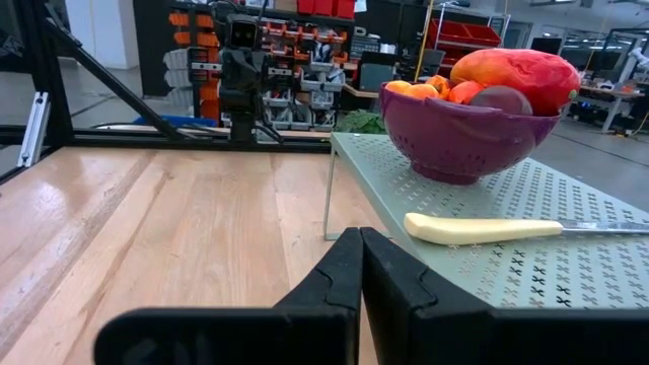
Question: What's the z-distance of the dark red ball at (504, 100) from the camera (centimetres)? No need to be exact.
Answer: Maybe 23 centimetres.

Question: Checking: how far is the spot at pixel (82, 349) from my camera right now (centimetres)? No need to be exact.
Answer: The depth is 27 centimetres.

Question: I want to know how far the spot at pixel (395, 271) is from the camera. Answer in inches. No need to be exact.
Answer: 3 inches or so.

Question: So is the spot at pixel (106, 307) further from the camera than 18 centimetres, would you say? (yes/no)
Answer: yes

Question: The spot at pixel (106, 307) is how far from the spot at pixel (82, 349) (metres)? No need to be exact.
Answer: It comes to 0.05 metres.

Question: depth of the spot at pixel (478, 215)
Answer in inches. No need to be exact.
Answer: About 9 inches from the camera.

